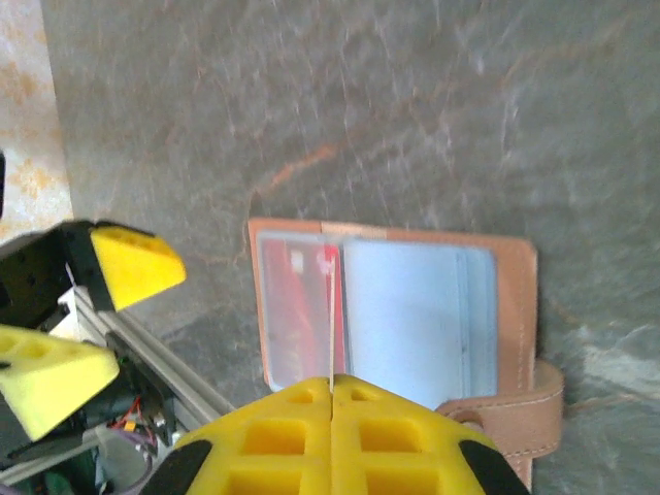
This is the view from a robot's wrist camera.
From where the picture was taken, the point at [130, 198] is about 0.406 m away.
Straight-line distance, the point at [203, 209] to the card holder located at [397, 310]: 0.185 m.
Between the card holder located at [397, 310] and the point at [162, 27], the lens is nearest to the card holder located at [397, 310].
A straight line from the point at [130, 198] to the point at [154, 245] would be 0.171 m long.
